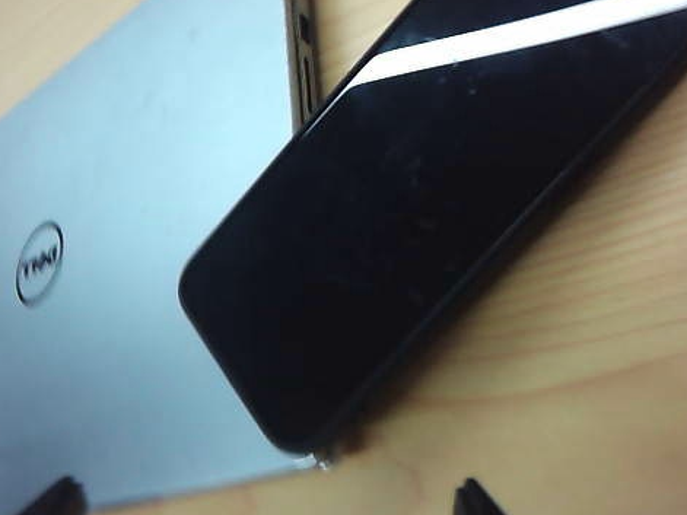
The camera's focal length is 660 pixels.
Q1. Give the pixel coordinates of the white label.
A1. white label not found

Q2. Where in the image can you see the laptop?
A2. (95, 292)

